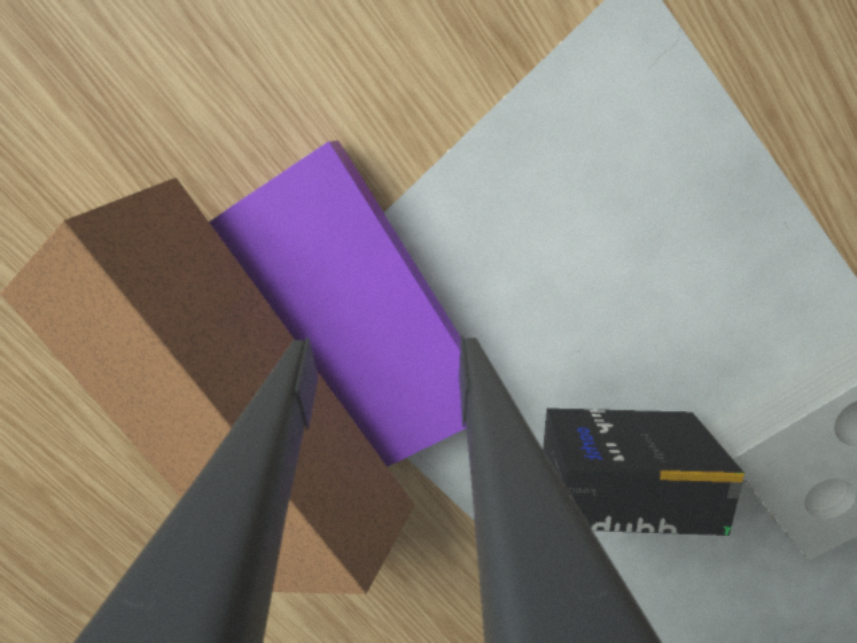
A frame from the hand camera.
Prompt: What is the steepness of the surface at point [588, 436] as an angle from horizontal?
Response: ~90 deg.

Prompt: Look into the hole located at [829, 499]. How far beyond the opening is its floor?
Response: ~0.7 centimetres.

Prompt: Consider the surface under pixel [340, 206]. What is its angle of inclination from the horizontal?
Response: ~0 deg.

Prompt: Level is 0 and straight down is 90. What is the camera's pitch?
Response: ~70 deg.

